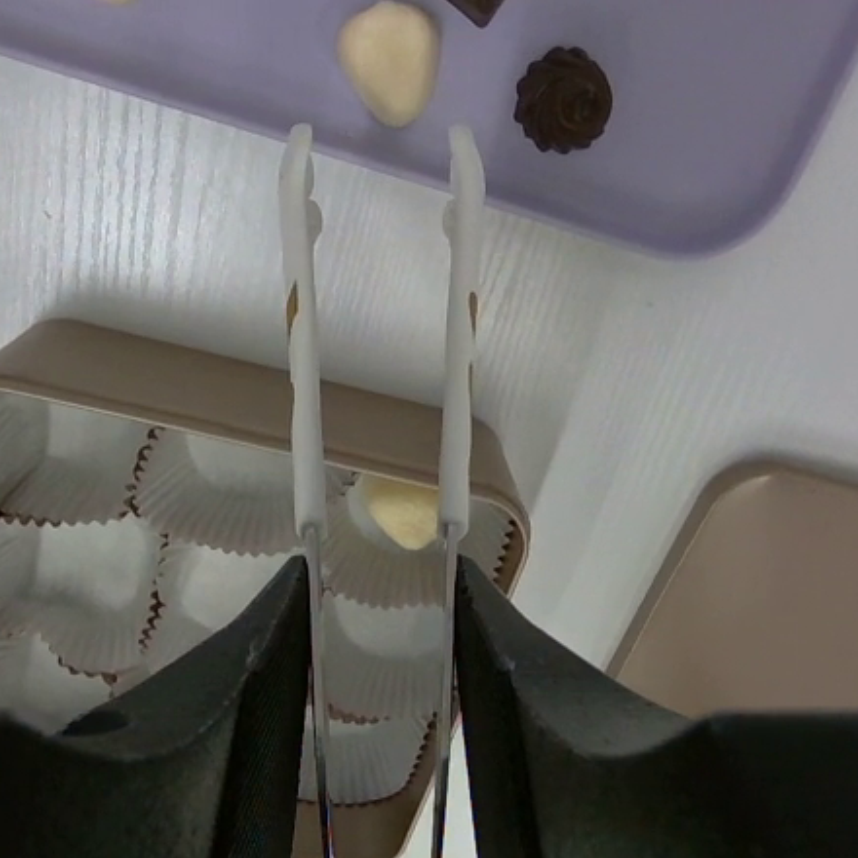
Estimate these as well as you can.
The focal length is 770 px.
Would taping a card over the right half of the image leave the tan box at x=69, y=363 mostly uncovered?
Yes.
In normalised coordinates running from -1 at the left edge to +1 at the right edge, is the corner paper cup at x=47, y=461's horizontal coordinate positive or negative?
Negative.
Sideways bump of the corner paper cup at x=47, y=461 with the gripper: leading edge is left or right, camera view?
Left.
